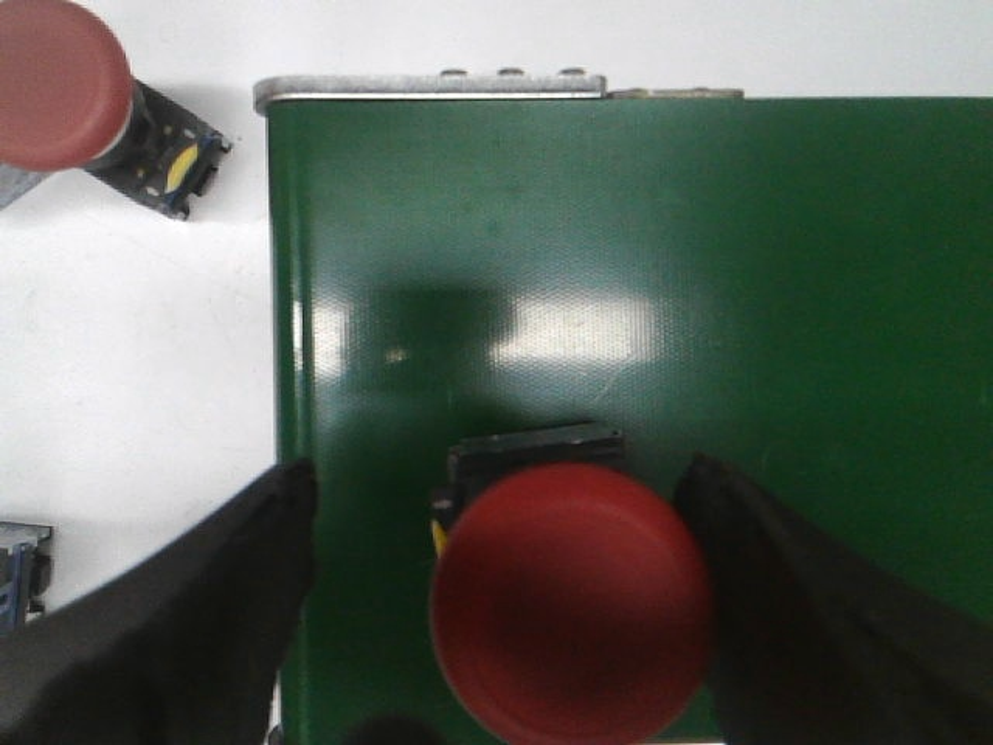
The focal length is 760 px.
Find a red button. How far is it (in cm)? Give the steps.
Position in the image: (573, 596)
Edges: (430, 603), (709, 603)
Size in the image = 709 - 430 = 279 px
True size: about 3.8 cm
Depth = focal length * true size / size in the image = 760 * 3.8 / 279 = 10.4 cm
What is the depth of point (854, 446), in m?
0.18
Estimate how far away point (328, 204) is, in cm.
17.2
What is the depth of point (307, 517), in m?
0.12
